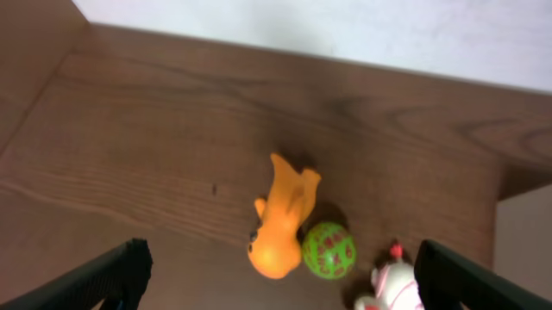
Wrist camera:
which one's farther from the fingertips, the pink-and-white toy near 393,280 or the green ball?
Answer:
pink-and-white toy
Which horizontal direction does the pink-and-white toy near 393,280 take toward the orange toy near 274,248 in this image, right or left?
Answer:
left
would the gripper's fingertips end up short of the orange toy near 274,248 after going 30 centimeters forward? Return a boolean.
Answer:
False
